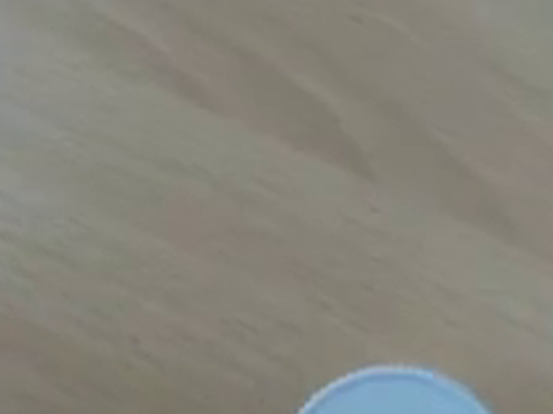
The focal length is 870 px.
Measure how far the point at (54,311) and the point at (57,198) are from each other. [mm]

21 mm

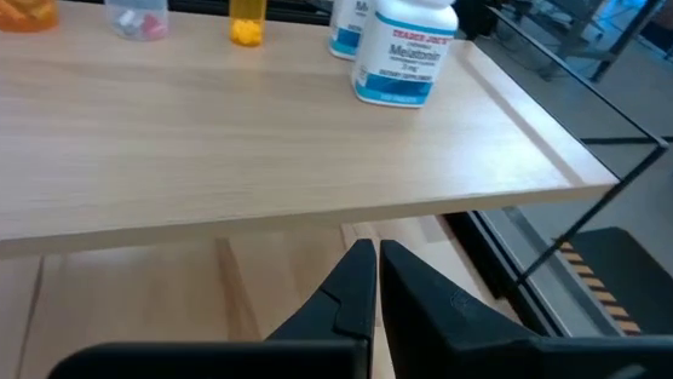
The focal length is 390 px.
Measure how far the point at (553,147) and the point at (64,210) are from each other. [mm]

281 mm

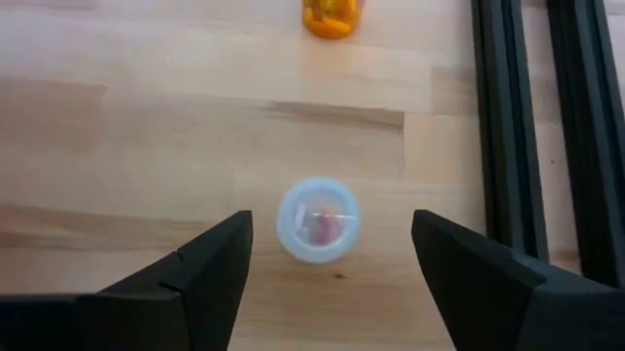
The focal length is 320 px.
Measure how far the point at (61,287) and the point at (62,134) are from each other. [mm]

86 mm

